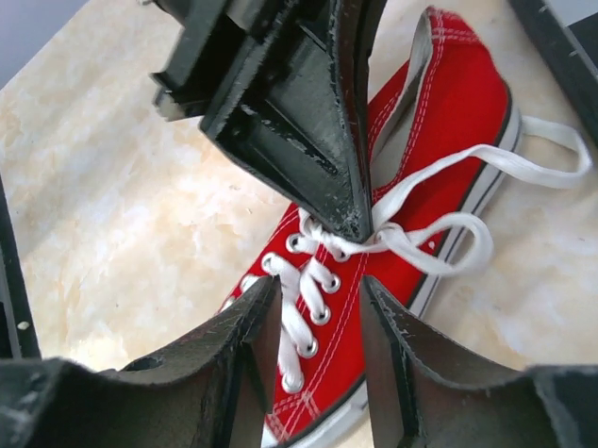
Say whether the shoe is less than 15 cm from the pincer tips. Answer yes or no.
Yes.
How far must I push the gripper forward so the fingertips line up with the white shoelace? Round it.
Approx. 2 cm.
